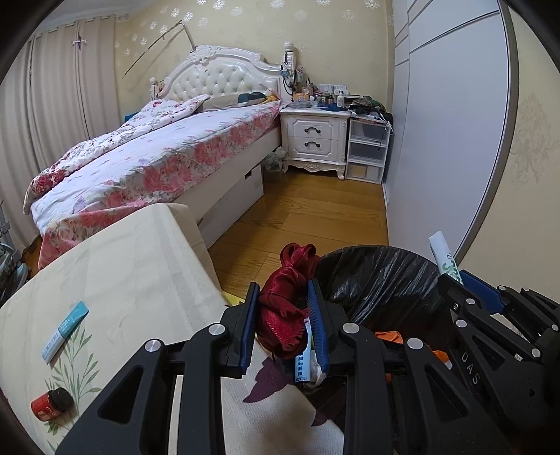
> How much distance separates the camera from the black-lined trash bin at (378, 276) in centimeters? Just the number.
29.1
> How much distance separates the camera from the bed at (157, 157) in centimeters? Just the number.
62.4
> How much distance separates the camera from pixel (373, 254) in centimeters? Just the number.
30.2
> How much distance separates the camera from the crumpled red cloth at (287, 290) in centimeters? Just the number.
10.8
> How much distance separates the camera from the white nightstand at (315, 138) in centimeters? Just the number.
153.0
